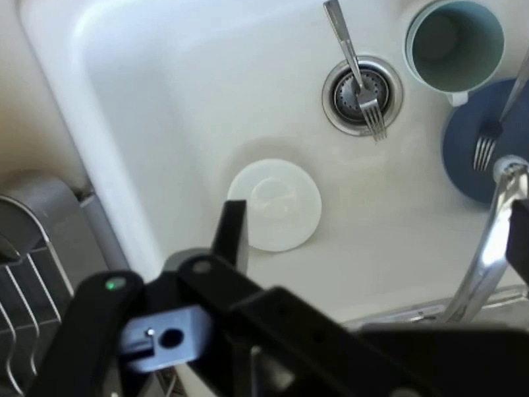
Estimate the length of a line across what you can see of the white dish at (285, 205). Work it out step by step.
Physical size ≈ 13.7 cm
Edge pixels: (257, 161), (297, 246)
Size in pixels = sqrt((297 - 257)^2 + (246 - 161)^2) = 94 px
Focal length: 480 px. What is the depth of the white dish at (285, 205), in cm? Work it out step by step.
Distance from the camera = focal length * physical size / size in pixels = 480 * 13.7 / 94 = 70.0 cm
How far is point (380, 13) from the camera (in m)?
0.644
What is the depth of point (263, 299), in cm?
9.5
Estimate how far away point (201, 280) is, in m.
0.110
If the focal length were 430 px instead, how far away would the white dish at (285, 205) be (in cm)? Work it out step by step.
Distance from the camera = focal length * physical size / size in pixels = 430 * 13.7 / 94 = 62.7 cm
